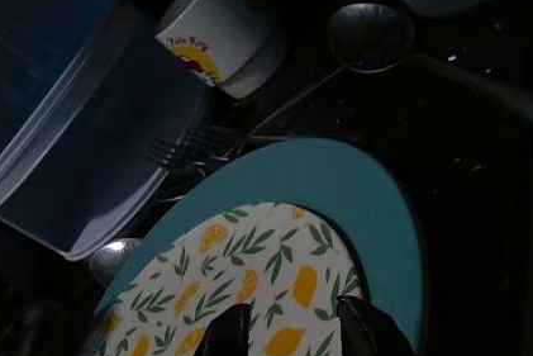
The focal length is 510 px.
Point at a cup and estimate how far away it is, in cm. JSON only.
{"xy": [214, 27], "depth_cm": 37.3}
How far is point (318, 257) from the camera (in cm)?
19.1
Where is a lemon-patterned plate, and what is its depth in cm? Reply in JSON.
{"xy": [274, 256], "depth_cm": 21.8}
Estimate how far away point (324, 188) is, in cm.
21.1
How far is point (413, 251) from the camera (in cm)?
15.4
